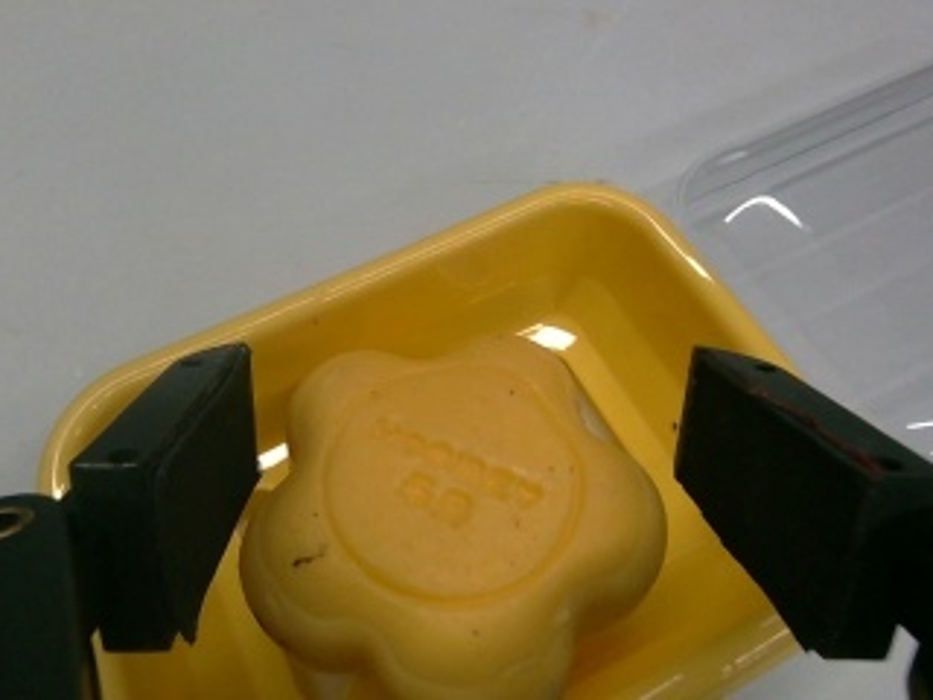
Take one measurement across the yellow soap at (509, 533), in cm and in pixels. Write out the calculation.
Physical span ≈ 5.7 cm
Edges: (289, 458), (651, 582)
Span in the image = sqrt((651 - 289)^2 + (582 - 458)^2) = 383 px
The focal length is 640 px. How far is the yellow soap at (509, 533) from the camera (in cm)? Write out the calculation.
Distance = focal length * physical span / span in the image = 640 * 5.7 / 383 = 9.5 cm
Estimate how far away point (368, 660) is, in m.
0.09
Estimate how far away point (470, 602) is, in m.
0.09
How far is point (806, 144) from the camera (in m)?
0.18
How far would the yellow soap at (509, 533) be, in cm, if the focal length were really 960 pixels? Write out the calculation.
Distance = focal length * physical span / span in the image = 960 * 5.7 / 383 = 14.3 cm
